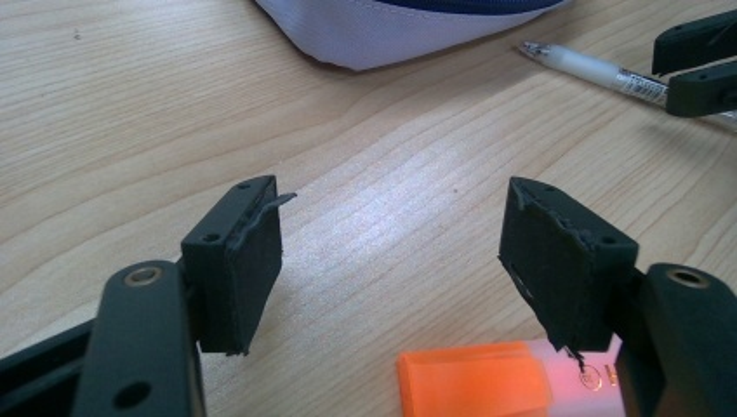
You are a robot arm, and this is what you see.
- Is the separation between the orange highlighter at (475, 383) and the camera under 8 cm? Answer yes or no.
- no
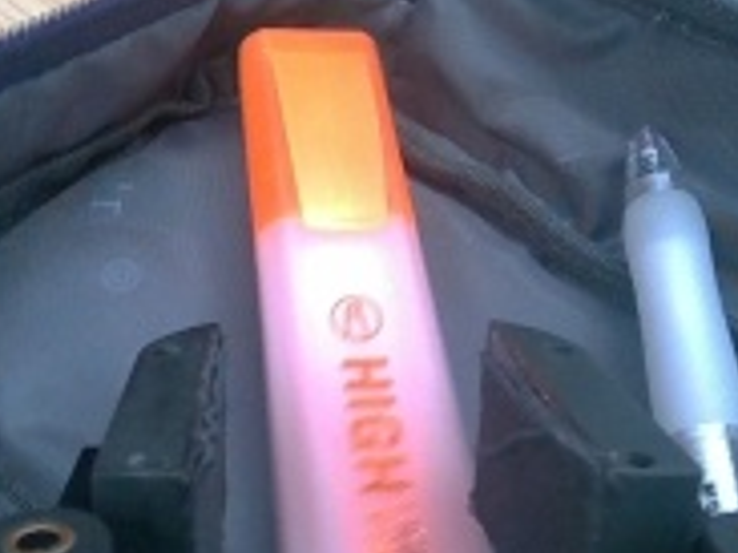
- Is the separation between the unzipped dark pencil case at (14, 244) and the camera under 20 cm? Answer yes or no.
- yes
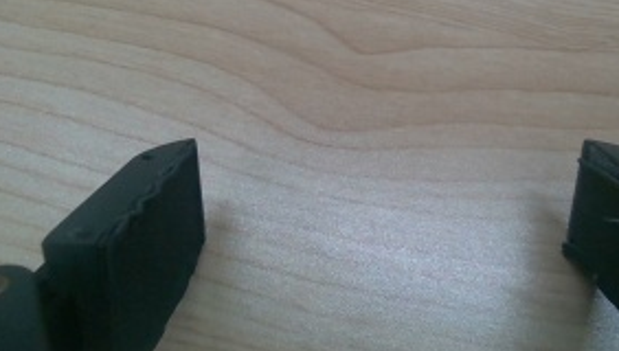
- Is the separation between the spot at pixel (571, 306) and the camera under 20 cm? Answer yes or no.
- yes
